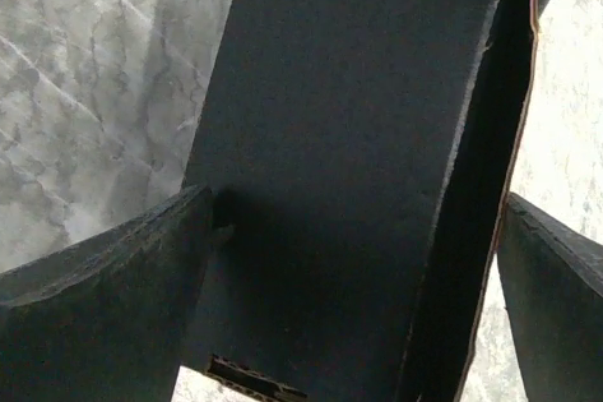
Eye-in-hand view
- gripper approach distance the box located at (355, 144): 0.7 cm
